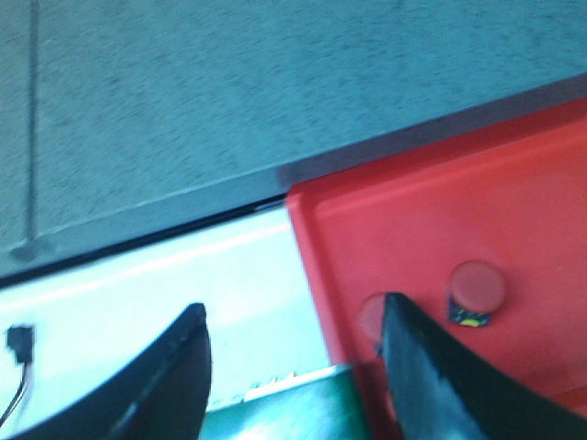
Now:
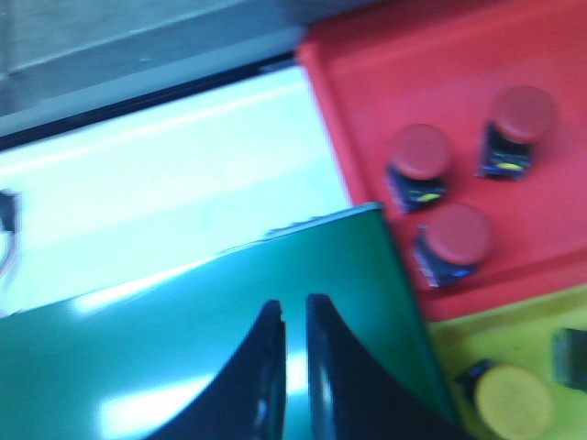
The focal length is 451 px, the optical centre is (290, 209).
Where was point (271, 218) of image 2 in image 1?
[260, 355]
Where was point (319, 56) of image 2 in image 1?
[302, 206]
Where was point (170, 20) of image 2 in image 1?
[170, 194]
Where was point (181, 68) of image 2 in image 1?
[181, 217]
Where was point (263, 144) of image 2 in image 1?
[254, 281]
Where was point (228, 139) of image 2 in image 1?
[223, 276]
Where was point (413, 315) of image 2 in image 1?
out of view
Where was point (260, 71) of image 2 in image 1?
[254, 210]
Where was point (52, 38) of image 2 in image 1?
[70, 207]
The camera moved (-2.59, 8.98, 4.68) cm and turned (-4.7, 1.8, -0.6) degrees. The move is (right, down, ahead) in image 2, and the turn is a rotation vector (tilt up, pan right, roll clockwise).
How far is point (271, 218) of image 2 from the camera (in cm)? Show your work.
In image 1: (260, 355)
Lens distortion: small
Corrected for the turn = (260, 355) rotated by (4.7, -1.8, 0.6) degrees = (245, 315)
Parallax in y = 315 - 218 = 97 px
Pixels from centre = 315 - 209 = 106 px
Depth = (focal length · move down - pixels from centre · move ahead) / parallax = (451 · 8.98 - 106 · 4.68) / 97 = (4049.98 - 496.08) / 97 = 3553.9 / 97 = 36.6 cm
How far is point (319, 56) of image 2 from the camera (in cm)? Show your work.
In image 1: (302, 206)
Lens distortion: small
Corrected for the turn = (302, 206) rotated by (4.7, -1.8, 0.6) degrees = (288, 169)
Parallax in y = 169 - 56 = 113 px
Pixels from centre = 169 - 209 = -40 px
Depth = (focal length · move down - pixels from centre · move ahead) / parallax = (451 · 8.98 - (-40) · 4.68) / 113 = (4049.98 - (-187.2)) / 113 = 4237.18 / 113 = 37.5 cm
